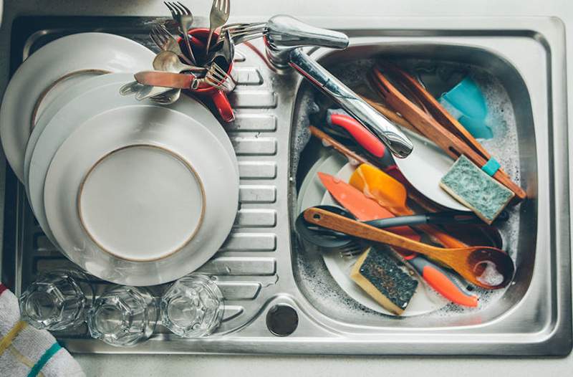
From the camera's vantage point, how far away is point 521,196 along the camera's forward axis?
2.20ft

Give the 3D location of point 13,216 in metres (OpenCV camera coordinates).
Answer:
(-0.36, 0.04, 0.64)

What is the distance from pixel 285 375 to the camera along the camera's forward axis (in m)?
0.64

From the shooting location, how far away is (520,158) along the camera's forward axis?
703mm

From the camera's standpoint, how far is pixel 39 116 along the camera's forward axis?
59cm

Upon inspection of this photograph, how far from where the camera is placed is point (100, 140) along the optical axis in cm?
54

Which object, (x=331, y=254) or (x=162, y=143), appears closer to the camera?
(x=162, y=143)

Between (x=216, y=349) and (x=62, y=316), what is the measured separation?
0.64 feet

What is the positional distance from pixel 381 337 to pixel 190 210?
0.30m

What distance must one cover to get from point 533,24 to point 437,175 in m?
0.24

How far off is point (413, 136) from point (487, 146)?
0.38 ft

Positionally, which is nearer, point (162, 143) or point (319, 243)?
point (162, 143)

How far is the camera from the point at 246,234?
642 millimetres

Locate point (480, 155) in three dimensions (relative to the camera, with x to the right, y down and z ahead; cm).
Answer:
(27, -5, 67)

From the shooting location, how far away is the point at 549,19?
0.65m

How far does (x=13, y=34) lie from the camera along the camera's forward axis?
0.64 meters

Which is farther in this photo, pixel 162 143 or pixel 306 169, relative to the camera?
pixel 306 169

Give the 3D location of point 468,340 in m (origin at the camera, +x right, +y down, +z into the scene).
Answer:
(0.24, 0.20, 0.64)

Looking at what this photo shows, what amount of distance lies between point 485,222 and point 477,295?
0.38ft

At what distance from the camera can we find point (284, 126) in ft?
2.12

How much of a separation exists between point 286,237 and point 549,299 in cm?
36
